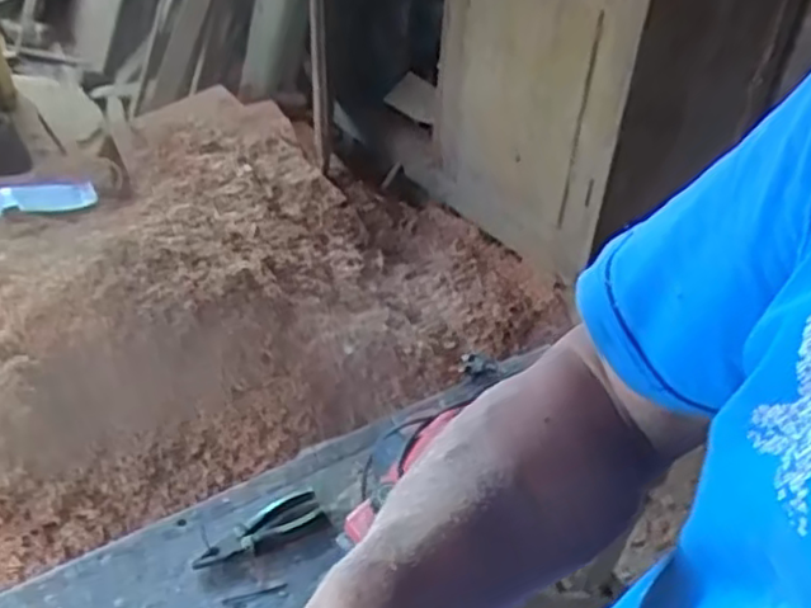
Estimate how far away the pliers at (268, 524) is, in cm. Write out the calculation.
Edges: (192, 565), (319, 501)
Real span across the view ≈ 17.3 cm
Span in pixels = √((319 - 192)² + (565 - 501)²) = 142 px
Focal length ≈ 840 px
Depth = focal length · real span / span in pixels = 840 · 17.3 / 142 = 102.3 cm
